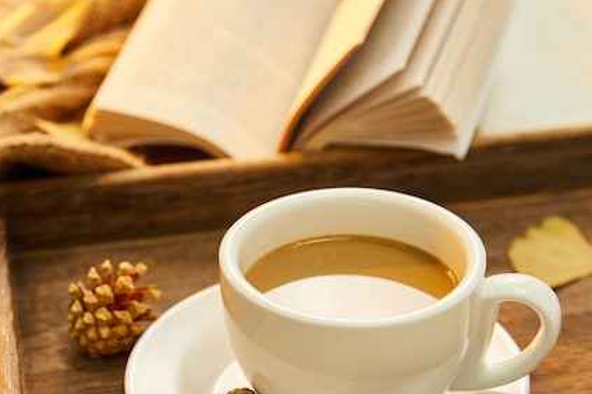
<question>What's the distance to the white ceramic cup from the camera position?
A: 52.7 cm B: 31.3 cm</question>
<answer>A</answer>
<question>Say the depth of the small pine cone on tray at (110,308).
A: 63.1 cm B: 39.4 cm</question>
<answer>A</answer>
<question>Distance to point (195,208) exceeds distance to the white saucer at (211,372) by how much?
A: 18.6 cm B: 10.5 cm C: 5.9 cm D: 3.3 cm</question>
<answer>B</answer>
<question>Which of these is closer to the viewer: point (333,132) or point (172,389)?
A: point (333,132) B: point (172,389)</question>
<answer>B</answer>
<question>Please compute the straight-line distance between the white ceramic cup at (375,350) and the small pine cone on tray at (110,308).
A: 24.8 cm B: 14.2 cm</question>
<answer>B</answer>
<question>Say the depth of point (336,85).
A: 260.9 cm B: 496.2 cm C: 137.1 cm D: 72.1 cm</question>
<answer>D</answer>
